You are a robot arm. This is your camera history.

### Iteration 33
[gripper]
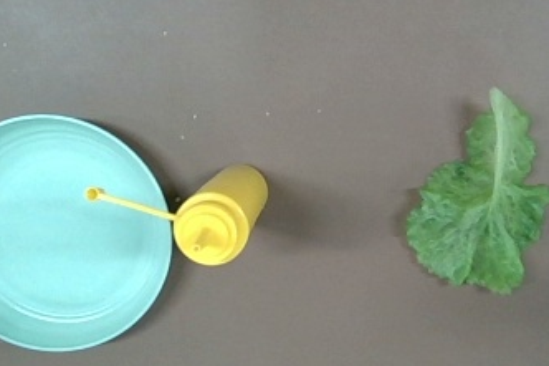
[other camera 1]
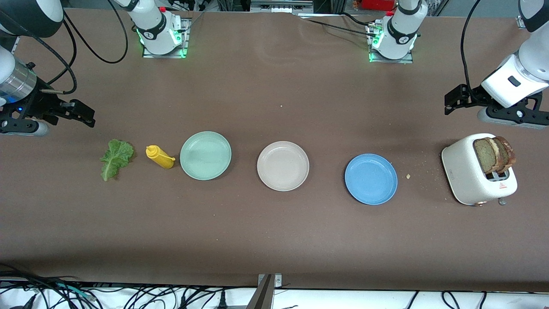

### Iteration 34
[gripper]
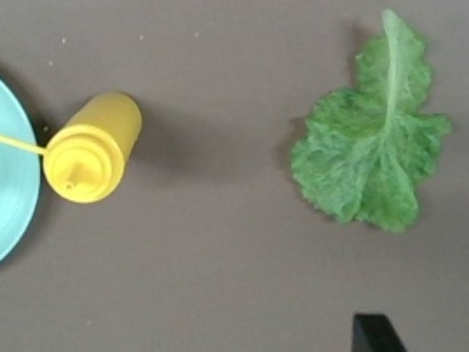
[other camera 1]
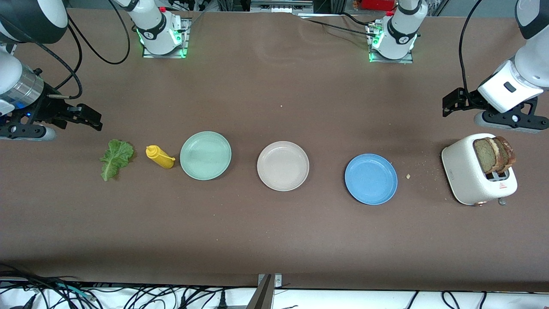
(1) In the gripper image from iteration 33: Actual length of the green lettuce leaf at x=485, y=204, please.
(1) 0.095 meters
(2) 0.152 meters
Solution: 2
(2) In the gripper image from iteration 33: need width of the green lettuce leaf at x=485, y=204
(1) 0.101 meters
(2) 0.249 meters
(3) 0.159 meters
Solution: 1
